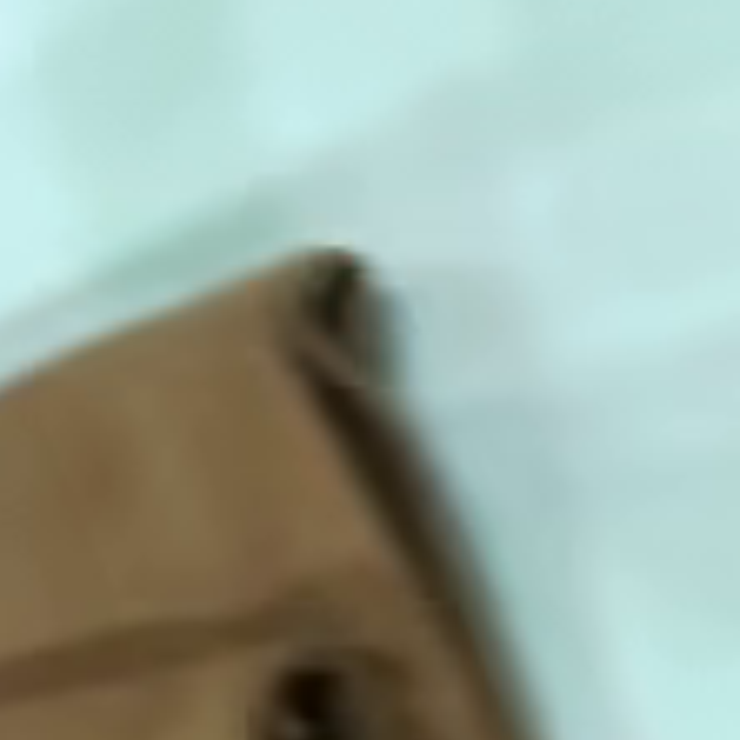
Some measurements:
<question>Now determine: point column 636, row 403 or point column 50, row 310, which is farther from the camera?</question>
<answer>Point column 50, row 310</answer>
<question>what depth is point column 570, row 263 at</question>
<answer>~19 cm</answer>
<question>Find the depth of point column 403, row 290.</question>
<answer>~21 cm</answer>
<question>What's nearer the camera in this picture, point column 70, row 143 or point column 636, row 663?</question>
<answer>Point column 636, row 663</answer>
<question>Distance of point column 636, row 403 relative to point column 403, row 290?</question>
<answer>~4 cm</answer>
<question>How far away does point column 316, row 210 sit from the point where this was shot?</question>
<answer>~21 cm</answer>
<question>How much distance lies between point column 570, row 263 and point column 316, row 210, point to point?</question>
<answer>~4 cm</answer>
